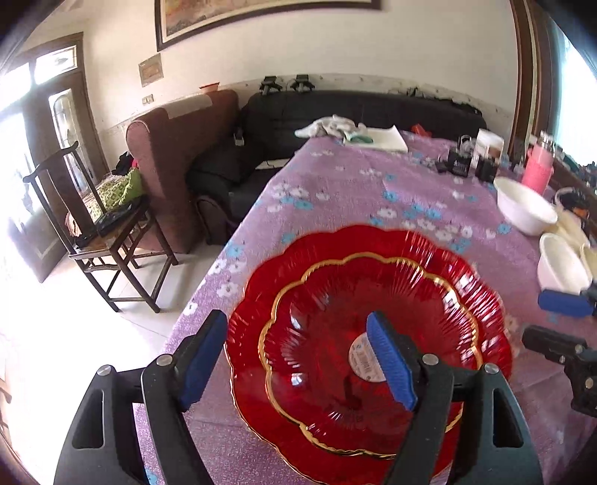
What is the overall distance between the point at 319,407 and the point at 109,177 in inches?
115.38

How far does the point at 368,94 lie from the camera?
4.067 feet

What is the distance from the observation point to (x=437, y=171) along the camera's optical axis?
0.416m

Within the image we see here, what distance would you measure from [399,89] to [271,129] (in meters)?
1.010

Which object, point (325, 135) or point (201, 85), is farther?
point (201, 85)

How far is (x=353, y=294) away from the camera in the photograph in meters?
0.194

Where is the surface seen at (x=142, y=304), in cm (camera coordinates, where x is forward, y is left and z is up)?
(111.5, 92.3, -31.8)

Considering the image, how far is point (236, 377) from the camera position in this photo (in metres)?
0.110

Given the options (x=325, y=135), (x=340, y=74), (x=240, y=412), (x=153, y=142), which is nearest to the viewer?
(x=240, y=412)

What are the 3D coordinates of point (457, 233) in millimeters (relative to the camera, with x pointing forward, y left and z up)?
(264, -224, 25)

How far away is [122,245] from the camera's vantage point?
93.6 centimetres

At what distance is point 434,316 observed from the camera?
0.542ft

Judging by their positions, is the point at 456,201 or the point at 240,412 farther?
the point at 456,201

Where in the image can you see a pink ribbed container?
(537,171)

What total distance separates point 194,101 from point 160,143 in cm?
39.9

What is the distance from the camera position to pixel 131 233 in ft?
3.222

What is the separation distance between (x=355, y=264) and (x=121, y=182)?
5.411 feet

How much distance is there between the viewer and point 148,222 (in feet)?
3.575
